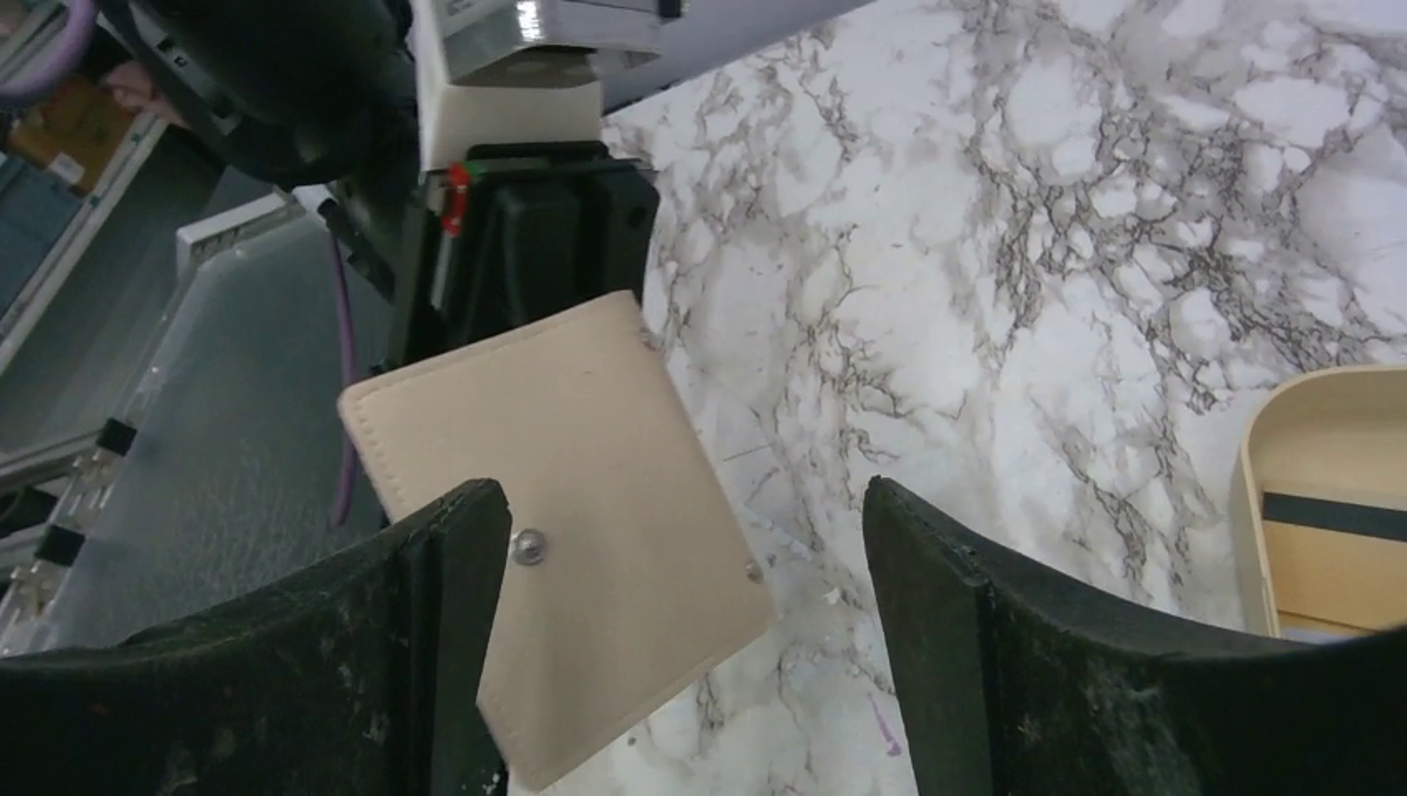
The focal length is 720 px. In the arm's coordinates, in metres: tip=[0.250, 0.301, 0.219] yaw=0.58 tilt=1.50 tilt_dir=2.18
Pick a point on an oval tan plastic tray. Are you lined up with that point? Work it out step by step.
Oval tan plastic tray: pixel (1321, 465)
Going straight down, the gripper lands at: (784, 607)
Error right in the picture ≈ 0.186 m
Error up in the picture ≈ 0.071 m
Picture right, in the arm's axes = (cos(yaw), sin(yaw)) = (cos(0.58), sin(0.58)) = (0.836, 0.548)
Picture up, in the arm's axes = (-sin(yaw), cos(yaw)) = (-0.548, 0.836)
Move = error right × picture right + error up × picture up = 0.186 × (0.836, 0.548) + 0.071 × (-0.548, 0.836) = (0.117, 0.161) m
Goal = tip + move = (0.250, 0.301) + (0.117, 0.161) = (0.367, 0.462) m
Length of the move = √(0.117² + 0.161²) = 0.199 m
Lined up (within 0.02 m)? 0.199 ≥ 0.02, so no
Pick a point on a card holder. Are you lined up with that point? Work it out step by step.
Card holder: pixel (545, 410)
Going straight down, the gripper lands at: (784, 607)
Error right in the picture ≈ -0.038 m
Error up in the picture ≈ 0.031 m
Picture right, in the arm's axes = (cos(yaw), sin(yaw)) = (cos(0.58), sin(0.58)) = (0.836, 0.548)
Picture up, in the arm's axes = (-sin(yaw), cos(yaw)) = (-0.548, 0.836)
Move = error right × picture right + error up × picture up = -0.038 × (0.836, 0.548) + 0.031 × (-0.548, 0.836) = (-0.049, 0.005) m
Goal = tip + move = (0.250, 0.301) + (-0.049, 0.005) = (0.201, 0.306) m
Length of the move = √((-0.049)² + 0.005²) = 0.049 m
Lined up (within 0.02 m)? 0.049 ≥ 0.02, so no
